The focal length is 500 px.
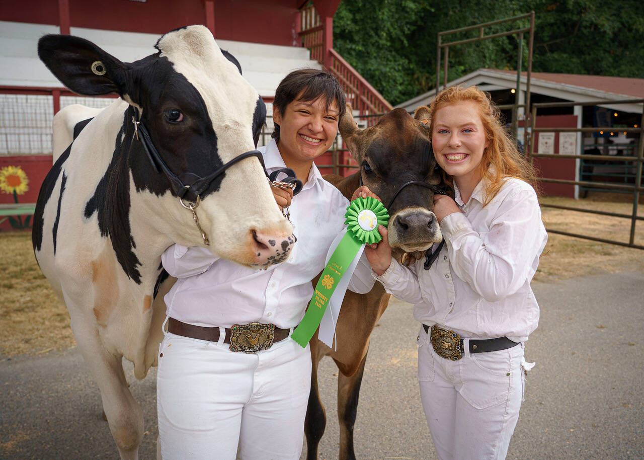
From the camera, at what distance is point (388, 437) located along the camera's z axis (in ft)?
10.3

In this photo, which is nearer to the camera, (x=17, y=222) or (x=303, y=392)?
(x=303, y=392)

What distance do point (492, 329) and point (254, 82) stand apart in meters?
12.6

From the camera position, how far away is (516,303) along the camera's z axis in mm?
1922

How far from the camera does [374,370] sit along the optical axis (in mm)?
4004

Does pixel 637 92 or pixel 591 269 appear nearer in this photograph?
pixel 591 269

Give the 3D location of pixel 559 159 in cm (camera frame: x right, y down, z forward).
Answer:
(771, -228, 1617)

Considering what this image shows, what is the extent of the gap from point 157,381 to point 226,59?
1.17 metres

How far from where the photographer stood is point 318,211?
2061 mm

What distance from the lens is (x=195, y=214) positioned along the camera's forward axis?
160cm

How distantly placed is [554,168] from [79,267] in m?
16.8

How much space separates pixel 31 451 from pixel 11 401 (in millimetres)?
693

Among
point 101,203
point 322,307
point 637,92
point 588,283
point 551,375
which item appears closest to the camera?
point 322,307

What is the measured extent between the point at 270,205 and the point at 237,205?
0.33 feet

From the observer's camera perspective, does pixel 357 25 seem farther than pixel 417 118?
Yes

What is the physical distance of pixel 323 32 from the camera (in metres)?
14.8

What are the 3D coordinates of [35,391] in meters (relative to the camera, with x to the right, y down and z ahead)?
(-2.04, 1.15, 3.56)

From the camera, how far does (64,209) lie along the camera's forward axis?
8.20 feet

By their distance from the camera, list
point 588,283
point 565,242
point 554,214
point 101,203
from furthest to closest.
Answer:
point 554,214
point 565,242
point 588,283
point 101,203

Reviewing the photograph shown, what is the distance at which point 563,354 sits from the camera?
4.29 meters

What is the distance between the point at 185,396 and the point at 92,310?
3.09 ft

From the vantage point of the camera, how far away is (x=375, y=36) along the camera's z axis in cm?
1897

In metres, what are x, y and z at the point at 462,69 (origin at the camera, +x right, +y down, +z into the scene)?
(5.87, -6.68, 20.77)
